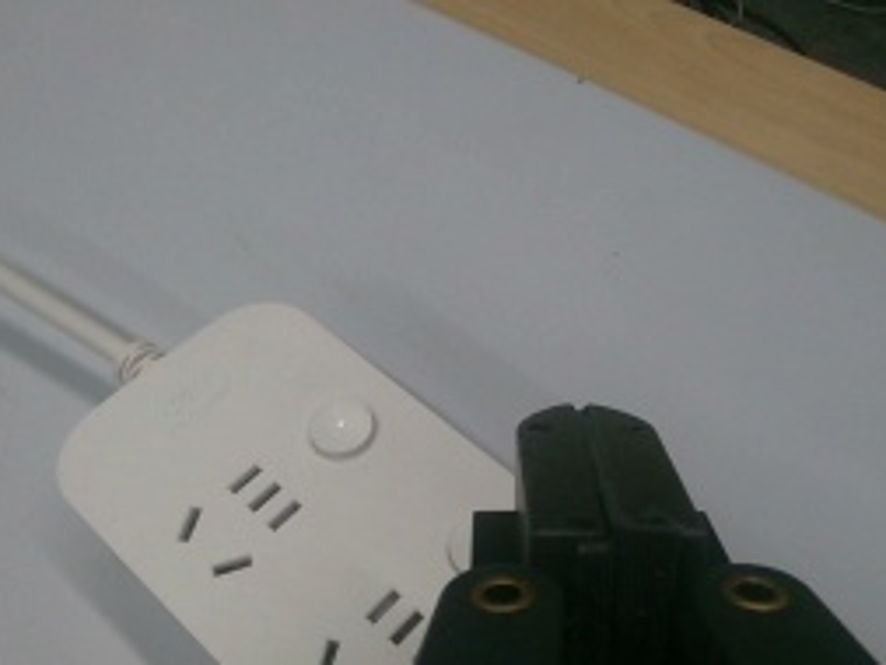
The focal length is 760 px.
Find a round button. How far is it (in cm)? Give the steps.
Position in the image: (341, 428)
Edge pixels: (309, 428), (372, 428)
Span in pixels = 372 - 309 = 63 px
Physical span ≈ 1.4 cm
Distance = focal length * physical span / span in pixels = 760 * 1.4 / 63 = 16.9 cm
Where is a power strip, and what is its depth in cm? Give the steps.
Position in the image: (271, 481)
Edge pixels: (182, 623), (378, 373)
Span in pixels = sqrt((378 - 182)^2 + (623 - 373)^2) = 318 px
Physical span ≈ 6.7 cm
Distance = focal length * physical span / span in pixels = 760 * 6.7 / 318 = 16.0 cm
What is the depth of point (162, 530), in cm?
15.6
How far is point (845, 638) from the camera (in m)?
0.063
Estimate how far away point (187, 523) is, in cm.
15.6
